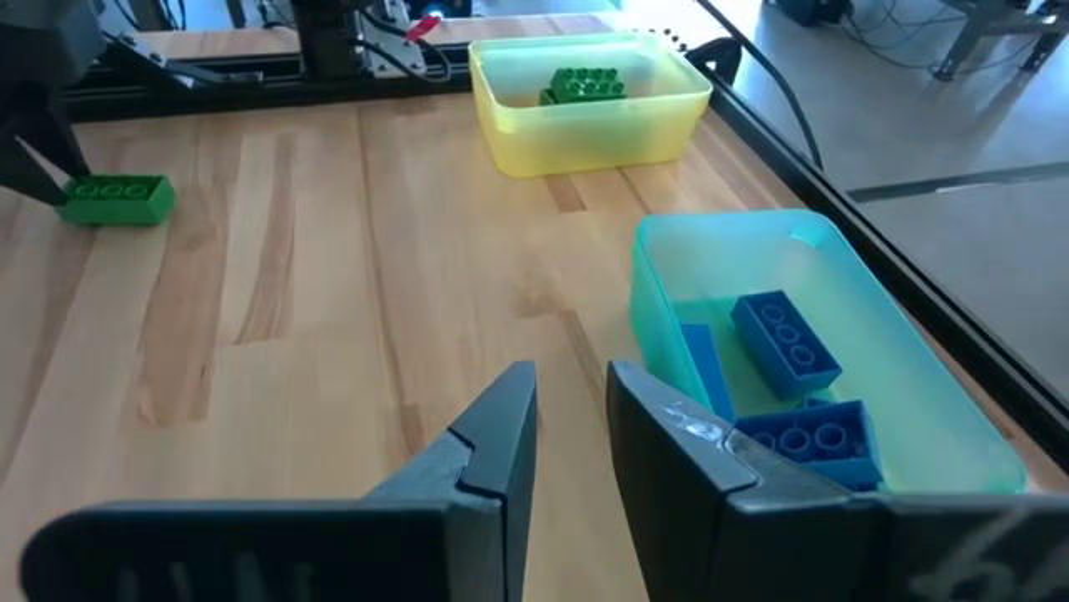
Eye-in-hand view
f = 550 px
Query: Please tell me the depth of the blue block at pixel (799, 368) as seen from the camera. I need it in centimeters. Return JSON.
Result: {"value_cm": 30.8}
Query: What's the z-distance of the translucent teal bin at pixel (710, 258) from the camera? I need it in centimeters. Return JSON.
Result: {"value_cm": 34.5}
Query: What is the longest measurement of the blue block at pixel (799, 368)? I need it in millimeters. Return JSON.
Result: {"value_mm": 69}
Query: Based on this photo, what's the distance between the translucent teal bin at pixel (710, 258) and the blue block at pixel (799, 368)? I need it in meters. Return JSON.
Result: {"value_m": 0.084}
